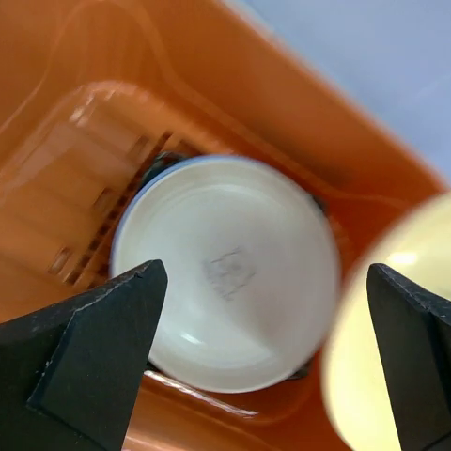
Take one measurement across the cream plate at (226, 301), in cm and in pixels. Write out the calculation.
Real size: about 20.0 cm
Opposite edges: (180, 162), (279, 381)
Apparent size = sqrt((279 - 180)^2 + (381 - 162)^2) = 240 px
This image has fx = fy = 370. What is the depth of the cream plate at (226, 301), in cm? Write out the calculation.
Distance from the camera = focal length * real size / apparent size = 370 * 20.0 / 240 = 30.8 cm
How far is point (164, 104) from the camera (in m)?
0.367
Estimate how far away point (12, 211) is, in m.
0.300
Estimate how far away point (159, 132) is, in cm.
36.5
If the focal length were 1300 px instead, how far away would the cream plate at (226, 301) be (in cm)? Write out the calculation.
Distance from the camera = focal length * real size / apparent size = 1300 * 20.0 / 240 = 108.3 cm
